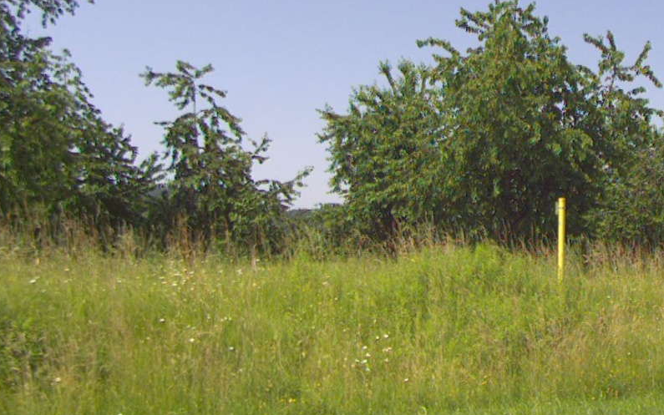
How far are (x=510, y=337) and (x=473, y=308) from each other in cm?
61

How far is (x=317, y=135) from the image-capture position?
29.6 meters

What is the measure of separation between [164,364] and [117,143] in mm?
27323

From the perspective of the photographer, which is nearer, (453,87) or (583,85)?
(453,87)

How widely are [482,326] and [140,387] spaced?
14.2 feet

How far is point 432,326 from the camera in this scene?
10.3 meters

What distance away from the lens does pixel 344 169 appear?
98.7ft

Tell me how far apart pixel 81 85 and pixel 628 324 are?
27.5 metres

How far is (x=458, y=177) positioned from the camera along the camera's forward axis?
20656 millimetres

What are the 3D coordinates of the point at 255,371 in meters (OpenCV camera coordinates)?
(-0.76, 1.63, 8.55)

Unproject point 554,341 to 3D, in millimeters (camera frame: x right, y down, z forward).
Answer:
(2951, 1699, 10582)

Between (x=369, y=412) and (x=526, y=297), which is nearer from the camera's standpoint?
(x=369, y=412)

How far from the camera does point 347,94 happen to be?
31.9 metres

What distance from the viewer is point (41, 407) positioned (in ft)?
24.8

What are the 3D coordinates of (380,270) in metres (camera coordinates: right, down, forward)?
(0.65, 0.81, 10.82)

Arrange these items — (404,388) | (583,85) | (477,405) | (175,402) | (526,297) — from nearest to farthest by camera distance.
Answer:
(477,405) → (175,402) → (404,388) → (526,297) → (583,85)

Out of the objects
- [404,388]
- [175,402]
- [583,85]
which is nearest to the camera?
[175,402]

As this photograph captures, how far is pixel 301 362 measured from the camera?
9378 millimetres

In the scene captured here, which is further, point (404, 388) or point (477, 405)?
point (404, 388)

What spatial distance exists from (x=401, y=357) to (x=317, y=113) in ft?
66.4

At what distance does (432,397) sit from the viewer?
865 centimetres

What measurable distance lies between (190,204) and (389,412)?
1959 centimetres

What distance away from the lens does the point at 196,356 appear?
8.54 metres
